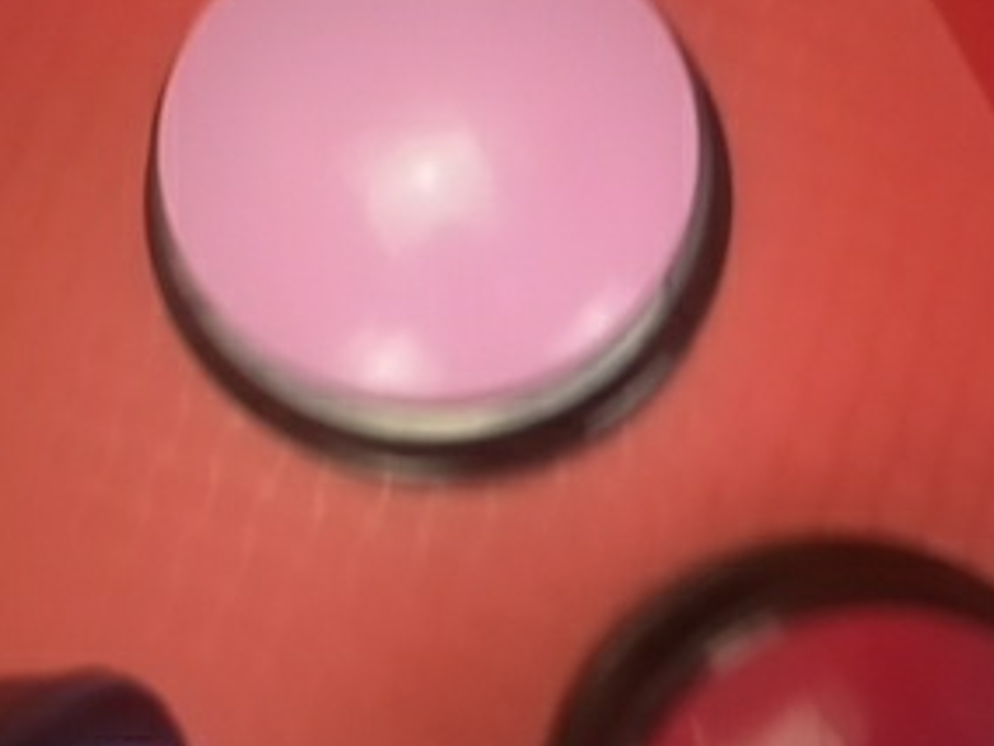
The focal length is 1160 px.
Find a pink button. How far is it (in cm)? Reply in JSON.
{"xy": [435, 148], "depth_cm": 14.9}
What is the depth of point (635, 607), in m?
0.18
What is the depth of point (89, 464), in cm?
17.2
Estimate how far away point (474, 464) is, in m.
0.17
